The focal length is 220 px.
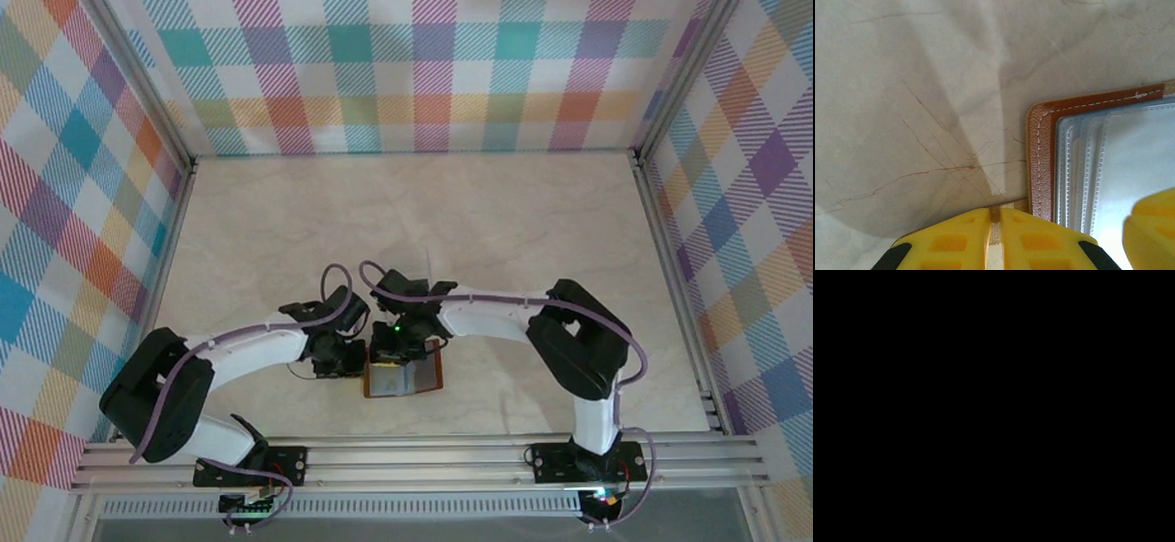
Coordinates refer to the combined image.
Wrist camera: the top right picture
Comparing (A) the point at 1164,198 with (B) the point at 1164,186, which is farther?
(B) the point at 1164,186

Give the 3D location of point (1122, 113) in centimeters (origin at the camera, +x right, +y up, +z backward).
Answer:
(4.6, 0.8, -7.7)

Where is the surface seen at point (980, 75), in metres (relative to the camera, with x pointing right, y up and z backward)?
(-0.004, 0.019, -0.071)

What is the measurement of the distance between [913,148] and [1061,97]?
0.056m

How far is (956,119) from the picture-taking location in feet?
0.245

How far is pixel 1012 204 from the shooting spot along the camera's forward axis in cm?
9.2

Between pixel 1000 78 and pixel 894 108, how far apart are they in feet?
0.116

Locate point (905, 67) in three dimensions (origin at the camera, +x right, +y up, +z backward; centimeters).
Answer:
(-2.5, 2.0, -6.5)

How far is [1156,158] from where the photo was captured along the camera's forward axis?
0.086 metres

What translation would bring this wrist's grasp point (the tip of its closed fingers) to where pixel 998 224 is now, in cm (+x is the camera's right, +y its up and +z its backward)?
(0.2, -0.3, -0.3)

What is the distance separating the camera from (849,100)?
0.212ft

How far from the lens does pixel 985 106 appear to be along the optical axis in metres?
0.075

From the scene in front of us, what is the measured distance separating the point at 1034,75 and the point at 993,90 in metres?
0.015

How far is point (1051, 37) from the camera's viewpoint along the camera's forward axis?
0.072 m

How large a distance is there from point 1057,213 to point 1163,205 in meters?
0.037

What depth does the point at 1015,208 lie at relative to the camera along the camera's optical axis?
0.093 metres

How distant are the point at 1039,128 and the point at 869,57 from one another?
0.059m

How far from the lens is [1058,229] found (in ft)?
0.228

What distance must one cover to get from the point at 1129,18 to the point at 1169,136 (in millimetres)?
46

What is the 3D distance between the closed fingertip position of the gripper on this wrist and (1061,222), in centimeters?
2.9

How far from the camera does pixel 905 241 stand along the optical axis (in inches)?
2.52

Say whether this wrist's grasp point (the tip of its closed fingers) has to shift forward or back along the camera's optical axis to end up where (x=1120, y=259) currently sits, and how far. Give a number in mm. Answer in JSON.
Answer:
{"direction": "forward", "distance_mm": 23}

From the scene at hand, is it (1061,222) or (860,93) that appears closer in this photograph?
(860,93)

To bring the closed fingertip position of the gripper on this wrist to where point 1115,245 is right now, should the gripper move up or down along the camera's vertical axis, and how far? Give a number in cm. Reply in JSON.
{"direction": "down", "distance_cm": 2.0}
